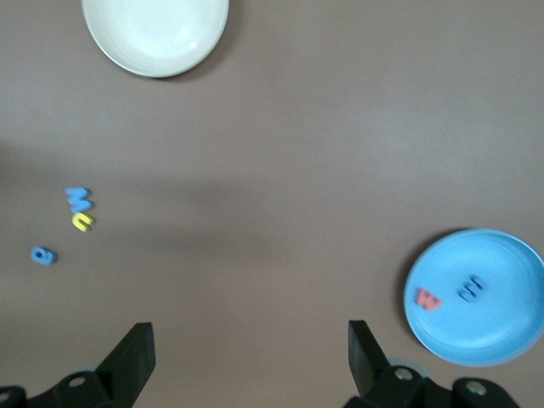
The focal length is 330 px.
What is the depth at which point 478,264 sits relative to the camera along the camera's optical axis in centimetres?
46.6

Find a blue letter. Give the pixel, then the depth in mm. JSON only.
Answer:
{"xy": [470, 288], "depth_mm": 466}

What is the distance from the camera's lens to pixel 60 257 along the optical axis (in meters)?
0.522

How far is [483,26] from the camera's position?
0.434m

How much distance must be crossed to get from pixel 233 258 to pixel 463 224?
13.26 inches

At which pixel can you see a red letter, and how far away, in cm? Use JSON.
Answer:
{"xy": [427, 299], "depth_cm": 47.4}

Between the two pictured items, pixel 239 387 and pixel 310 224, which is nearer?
pixel 310 224

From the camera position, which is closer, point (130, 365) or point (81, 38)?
point (130, 365)

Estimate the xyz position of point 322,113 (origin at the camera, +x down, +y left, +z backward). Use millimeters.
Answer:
(-127, -71, -463)

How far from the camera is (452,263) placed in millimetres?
468

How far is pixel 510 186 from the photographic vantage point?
456mm

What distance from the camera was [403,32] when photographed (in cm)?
44.2

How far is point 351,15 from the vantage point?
1.460ft

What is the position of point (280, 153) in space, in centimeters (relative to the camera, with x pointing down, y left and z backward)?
(-7.2, -1.2, -47.5)

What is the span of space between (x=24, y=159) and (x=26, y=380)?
0.372m

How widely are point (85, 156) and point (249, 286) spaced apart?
12.50 inches

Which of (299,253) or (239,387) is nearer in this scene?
(299,253)

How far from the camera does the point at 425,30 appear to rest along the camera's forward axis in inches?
17.31

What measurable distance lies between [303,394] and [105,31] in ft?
2.010
